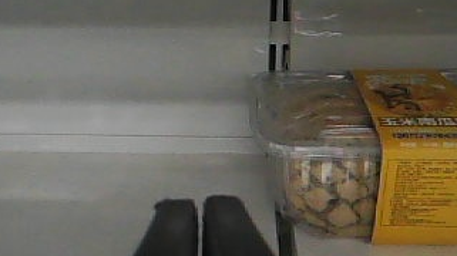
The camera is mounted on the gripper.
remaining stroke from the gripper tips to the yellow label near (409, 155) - 31.7 cm.
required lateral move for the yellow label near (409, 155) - Right.
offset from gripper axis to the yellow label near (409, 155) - Right: 14.6 cm, then down: 15.0 cm.
